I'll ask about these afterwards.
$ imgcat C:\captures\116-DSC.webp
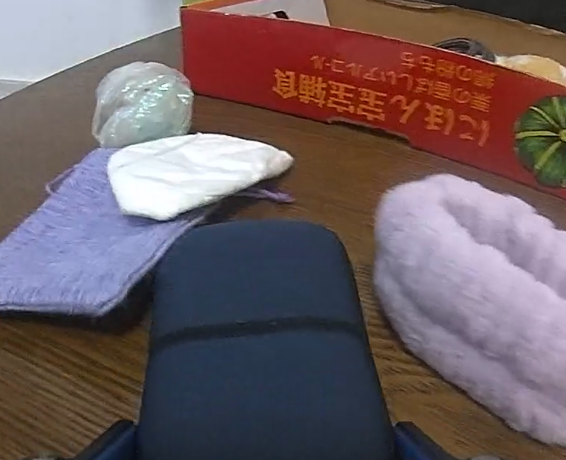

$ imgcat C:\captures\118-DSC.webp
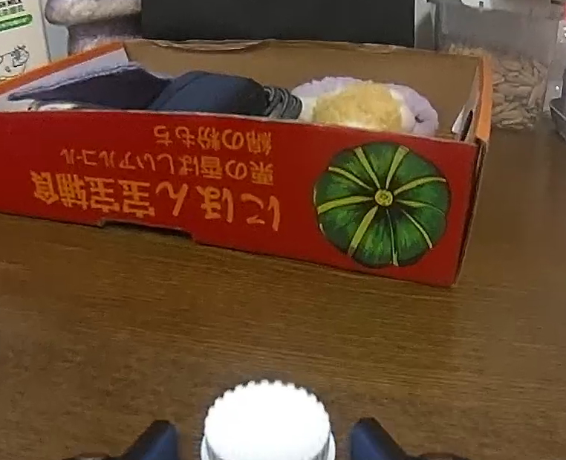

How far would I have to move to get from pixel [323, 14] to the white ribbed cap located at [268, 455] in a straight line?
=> 40.9 cm
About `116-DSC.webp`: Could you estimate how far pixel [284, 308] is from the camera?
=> 15.3 cm
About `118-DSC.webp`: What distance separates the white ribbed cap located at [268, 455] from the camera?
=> 13.3 cm
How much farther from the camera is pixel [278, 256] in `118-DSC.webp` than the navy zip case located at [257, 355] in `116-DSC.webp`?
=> 13.1 cm
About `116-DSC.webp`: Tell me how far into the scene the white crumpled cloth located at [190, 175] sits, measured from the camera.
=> 26.2 cm
